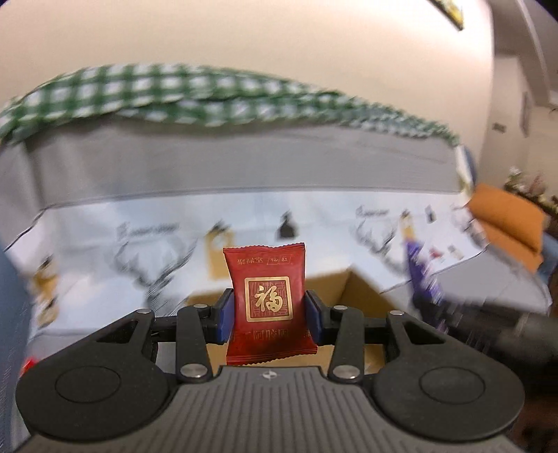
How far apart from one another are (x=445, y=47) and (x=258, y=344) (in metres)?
1.642

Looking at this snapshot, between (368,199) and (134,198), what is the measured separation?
623mm

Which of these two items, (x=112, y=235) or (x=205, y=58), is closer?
(x=112, y=235)

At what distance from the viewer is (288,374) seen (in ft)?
0.204

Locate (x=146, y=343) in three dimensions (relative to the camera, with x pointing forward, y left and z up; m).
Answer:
(0.074, 0.042, -0.037)

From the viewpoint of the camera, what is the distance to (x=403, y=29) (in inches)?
29.97

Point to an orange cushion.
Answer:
[505, 226]

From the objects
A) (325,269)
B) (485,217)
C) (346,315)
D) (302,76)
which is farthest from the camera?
(485,217)

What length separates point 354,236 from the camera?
70.5 centimetres

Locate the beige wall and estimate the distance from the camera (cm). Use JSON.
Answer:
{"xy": [279, 45], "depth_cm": 62.3}

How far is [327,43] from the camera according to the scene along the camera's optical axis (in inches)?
26.54

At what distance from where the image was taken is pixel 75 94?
0.348m

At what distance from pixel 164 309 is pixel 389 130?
2.684ft

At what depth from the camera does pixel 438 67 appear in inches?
36.58

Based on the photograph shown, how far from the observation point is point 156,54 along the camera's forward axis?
0.504 meters

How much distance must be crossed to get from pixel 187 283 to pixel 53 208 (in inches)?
12.80

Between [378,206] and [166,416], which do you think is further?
[378,206]

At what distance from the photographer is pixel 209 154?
52.3 centimetres

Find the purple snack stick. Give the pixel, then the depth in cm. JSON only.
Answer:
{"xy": [423, 275], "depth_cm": 21.0}

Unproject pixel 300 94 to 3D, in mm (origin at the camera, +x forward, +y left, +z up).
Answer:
(591, -72, 352)

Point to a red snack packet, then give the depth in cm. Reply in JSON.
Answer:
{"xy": [268, 300], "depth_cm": 14.1}

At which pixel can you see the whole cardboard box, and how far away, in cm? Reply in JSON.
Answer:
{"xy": [352, 289], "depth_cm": 42.4}
